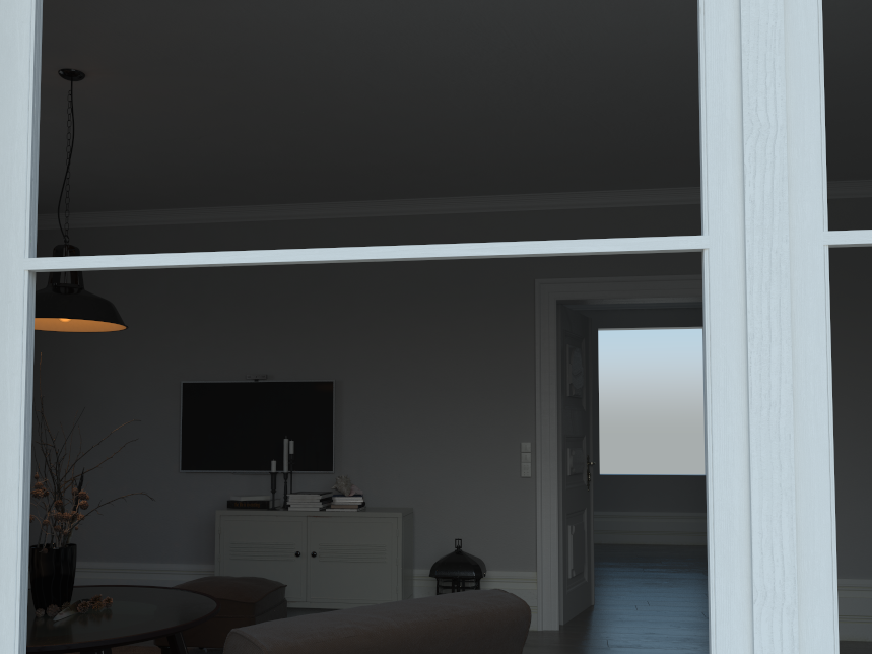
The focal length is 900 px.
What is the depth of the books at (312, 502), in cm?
554.9
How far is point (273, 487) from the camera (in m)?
5.472
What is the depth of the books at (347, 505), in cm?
552.2
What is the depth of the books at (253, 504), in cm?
568.6
